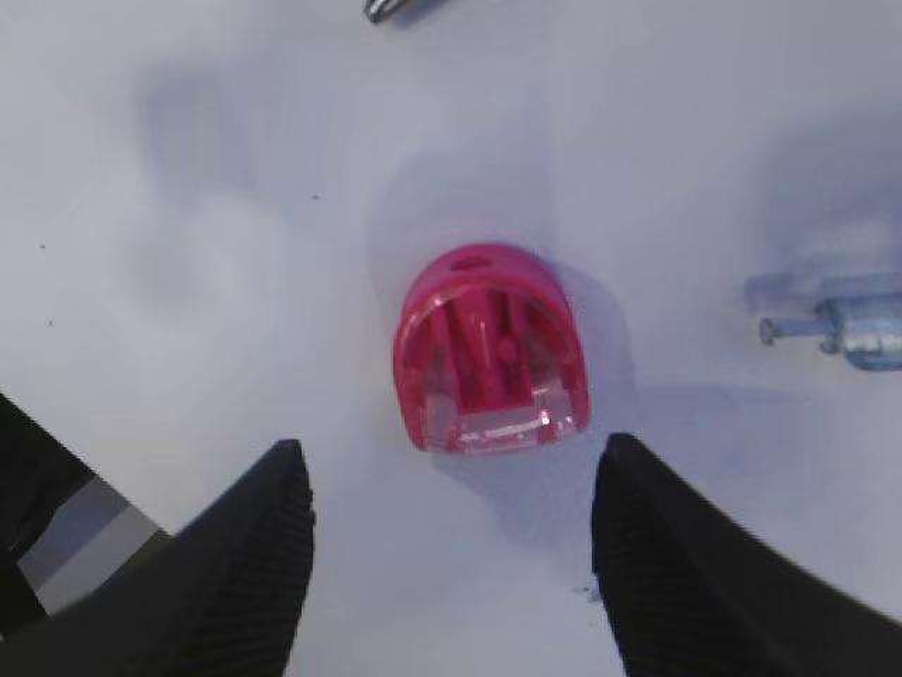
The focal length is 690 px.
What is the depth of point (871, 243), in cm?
13.3
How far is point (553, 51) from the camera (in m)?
0.124
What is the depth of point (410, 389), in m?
0.133
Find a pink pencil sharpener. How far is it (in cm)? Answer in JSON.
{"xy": [489, 366], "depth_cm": 13.1}
